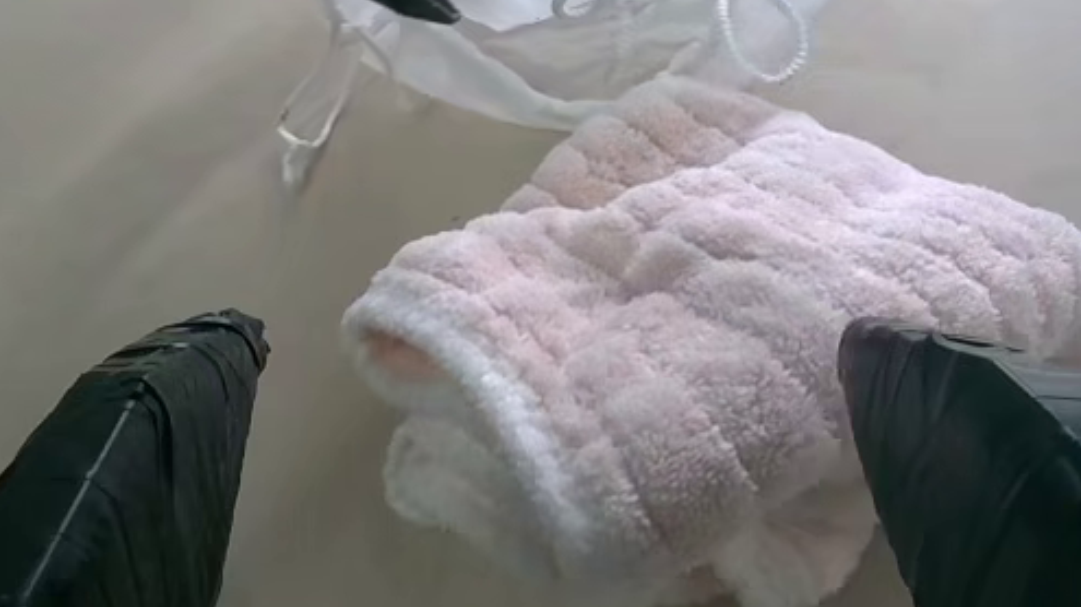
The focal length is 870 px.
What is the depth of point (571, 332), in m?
0.145
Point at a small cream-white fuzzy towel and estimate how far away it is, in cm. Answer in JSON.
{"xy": [603, 356], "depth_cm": 13.5}
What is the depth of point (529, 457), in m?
0.123
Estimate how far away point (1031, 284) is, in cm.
12.9
